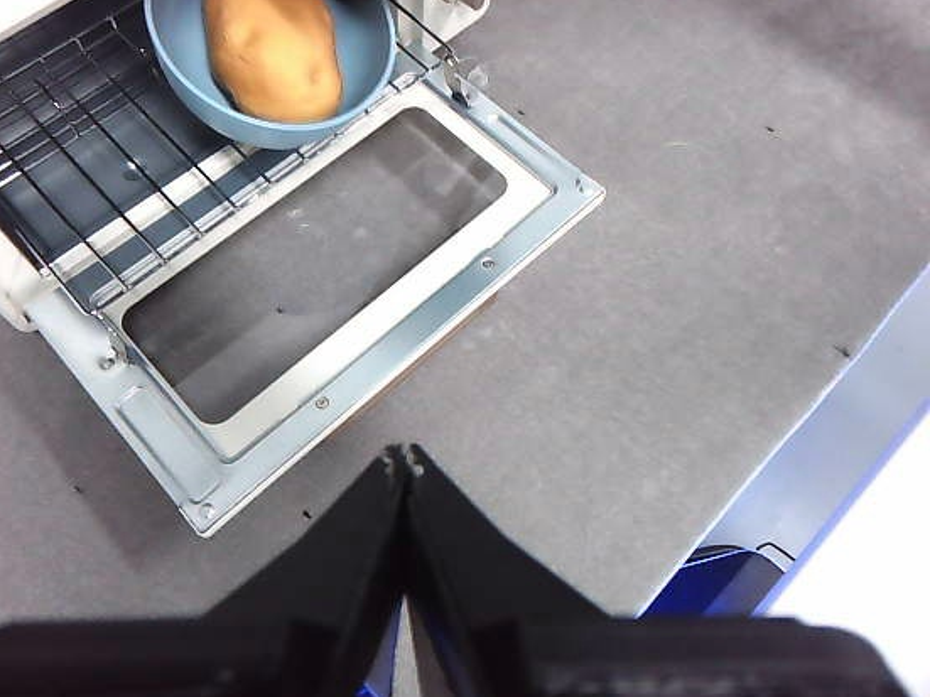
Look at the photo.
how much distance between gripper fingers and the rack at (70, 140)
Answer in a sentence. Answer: Distance from the claw tips to the rack is estimated at 44.2cm.
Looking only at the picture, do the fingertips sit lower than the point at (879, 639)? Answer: No.
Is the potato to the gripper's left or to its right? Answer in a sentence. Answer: To grasp the potato, the jaws have to slide left.
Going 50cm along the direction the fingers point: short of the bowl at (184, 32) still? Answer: No.
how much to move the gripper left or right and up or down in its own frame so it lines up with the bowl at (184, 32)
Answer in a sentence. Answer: To center the bowl at (184, 32) on the tool axis, the gripper moves 11.8cm to the left and 6.9cm up.
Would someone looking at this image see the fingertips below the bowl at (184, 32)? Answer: Yes.
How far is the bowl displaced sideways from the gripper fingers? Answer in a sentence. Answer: Laterally, the bowl lies away from the gripper tips by 11.8cm to the left.
